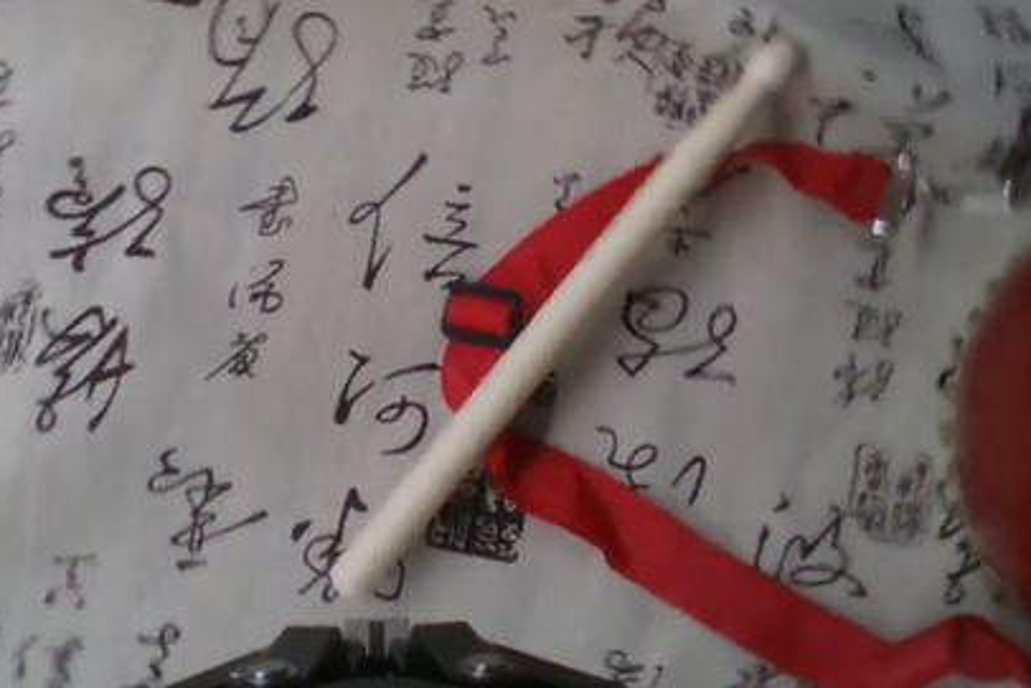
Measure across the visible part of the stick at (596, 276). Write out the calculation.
Real size ≈ 22.6 cm
Opposite edges: (341, 589), (788, 43)
Size in pixels = sqrt((788 - 341)^2 + (589 - 43)^2) = 706 px
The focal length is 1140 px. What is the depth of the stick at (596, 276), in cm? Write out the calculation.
Depth = focal length * real size / size in pixels = 1140 * 22.6 / 706 = 36.5 cm
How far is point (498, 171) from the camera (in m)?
0.392
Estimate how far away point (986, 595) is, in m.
0.385
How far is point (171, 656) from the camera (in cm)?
37.0
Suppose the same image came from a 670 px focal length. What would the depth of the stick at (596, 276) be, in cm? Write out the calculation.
Depth = focal length * real size / size in pixels = 670 * 22.6 / 706 = 21.4 cm
